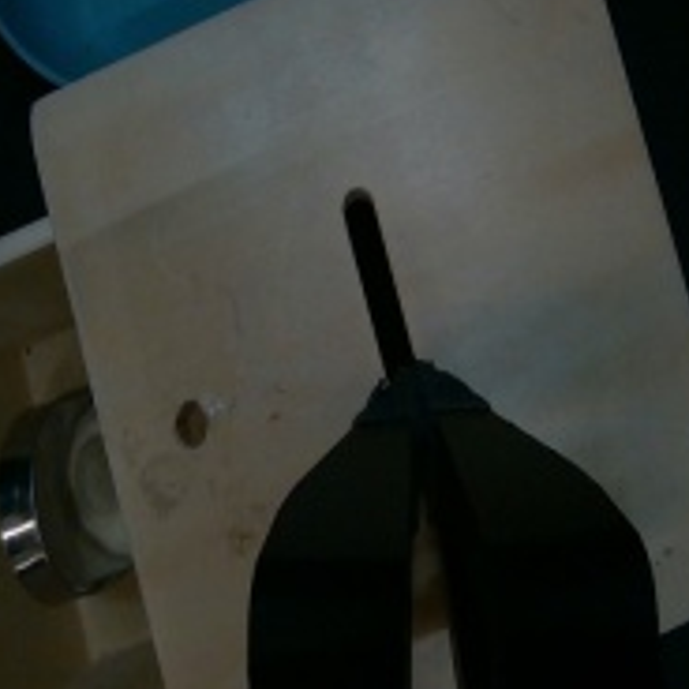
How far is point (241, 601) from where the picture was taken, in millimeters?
About 142mm.
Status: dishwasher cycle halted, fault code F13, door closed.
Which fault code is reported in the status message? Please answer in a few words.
Fault code F13
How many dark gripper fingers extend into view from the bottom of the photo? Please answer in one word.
Two
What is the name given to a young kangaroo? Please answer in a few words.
A joey
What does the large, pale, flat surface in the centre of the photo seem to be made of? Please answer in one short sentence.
It seems to be made of wood.
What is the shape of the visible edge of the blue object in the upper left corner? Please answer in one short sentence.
The visible edge is curved.
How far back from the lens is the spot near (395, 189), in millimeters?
Somewhere near 139mm.
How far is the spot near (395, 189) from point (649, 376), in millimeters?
roughly 69mm
